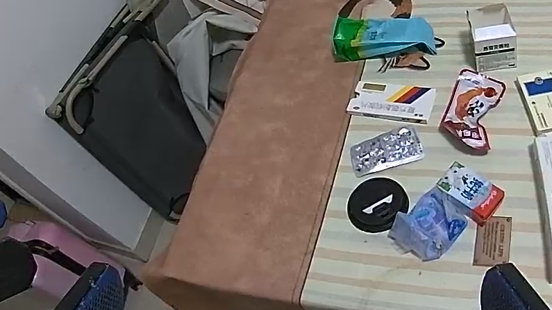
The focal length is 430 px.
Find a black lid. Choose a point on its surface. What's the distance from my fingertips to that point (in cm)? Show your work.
Where the fingertips would meet: pixel (302, 264), depth ≈ 12.9 cm
Black lid: pixel (378, 205), depth ≈ 62.8 cm
Ahead = object depth - fingertip depth = 62.8 - 12.9 = 49.9 cm
Right of the fingertips ≈ 11.8 cm
Down from the fingertips ≈ 5.2 cm
Distance = √(ahead² + right² + down²) = √(49.9² + 11.8² + 5.2²) = 51.5 cm
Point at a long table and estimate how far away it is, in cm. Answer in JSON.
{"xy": [451, 297], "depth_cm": 51.5}
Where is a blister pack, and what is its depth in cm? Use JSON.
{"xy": [385, 152], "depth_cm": 68.8}
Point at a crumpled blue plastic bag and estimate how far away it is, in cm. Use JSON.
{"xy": [430, 225], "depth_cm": 55.8}
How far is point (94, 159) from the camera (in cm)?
144.0
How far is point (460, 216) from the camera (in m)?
0.56
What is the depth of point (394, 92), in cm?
75.5
